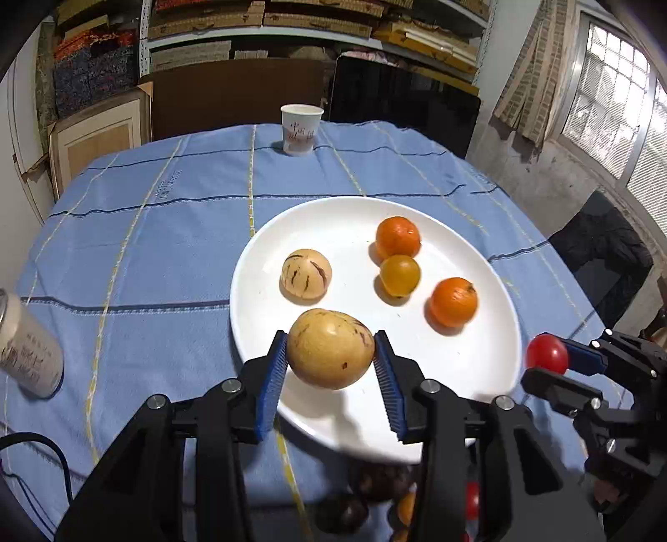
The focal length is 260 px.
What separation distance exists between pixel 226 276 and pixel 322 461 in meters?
0.176

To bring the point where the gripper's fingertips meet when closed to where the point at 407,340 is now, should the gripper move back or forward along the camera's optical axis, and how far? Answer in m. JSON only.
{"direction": "forward", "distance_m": 0.073}

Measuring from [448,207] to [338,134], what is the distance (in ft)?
0.985

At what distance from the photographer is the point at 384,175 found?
16.15 inches

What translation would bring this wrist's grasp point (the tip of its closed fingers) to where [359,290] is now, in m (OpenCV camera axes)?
(0.027, -0.021, 0.099)

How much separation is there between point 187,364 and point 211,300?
6.2 cm

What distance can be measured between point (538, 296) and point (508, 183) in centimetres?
142.2

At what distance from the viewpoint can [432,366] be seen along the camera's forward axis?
0.625 ft

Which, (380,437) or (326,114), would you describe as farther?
(326,114)

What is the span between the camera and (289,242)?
23.6 cm

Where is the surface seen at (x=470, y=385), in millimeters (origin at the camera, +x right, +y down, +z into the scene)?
(119, 94, 179)

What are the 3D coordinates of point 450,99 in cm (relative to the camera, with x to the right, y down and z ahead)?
(72.4, -105.2, 114.7)

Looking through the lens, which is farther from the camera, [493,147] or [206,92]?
[493,147]

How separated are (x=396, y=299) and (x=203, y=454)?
207mm

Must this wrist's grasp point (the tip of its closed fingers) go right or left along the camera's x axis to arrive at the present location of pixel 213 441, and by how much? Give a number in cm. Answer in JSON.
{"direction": "left", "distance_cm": 3.0}

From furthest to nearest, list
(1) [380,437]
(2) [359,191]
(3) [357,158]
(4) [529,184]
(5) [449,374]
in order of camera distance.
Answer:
(4) [529,184], (3) [357,158], (2) [359,191], (5) [449,374], (1) [380,437]

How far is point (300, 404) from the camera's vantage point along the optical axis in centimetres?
13.9

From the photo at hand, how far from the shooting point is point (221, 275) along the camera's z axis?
225mm

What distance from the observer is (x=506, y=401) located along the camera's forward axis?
2.45 inches

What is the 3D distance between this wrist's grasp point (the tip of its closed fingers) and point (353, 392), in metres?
0.063

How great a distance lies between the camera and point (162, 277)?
0.691 feet

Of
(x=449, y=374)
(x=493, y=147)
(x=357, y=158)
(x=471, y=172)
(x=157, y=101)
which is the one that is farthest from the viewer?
(x=493, y=147)

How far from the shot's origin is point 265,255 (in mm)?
213

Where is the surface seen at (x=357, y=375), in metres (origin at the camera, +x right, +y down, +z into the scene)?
(0.012, 0.044, 0.105)

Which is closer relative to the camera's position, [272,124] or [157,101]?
[272,124]

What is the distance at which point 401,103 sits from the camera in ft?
3.637

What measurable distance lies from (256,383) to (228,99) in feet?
4.148
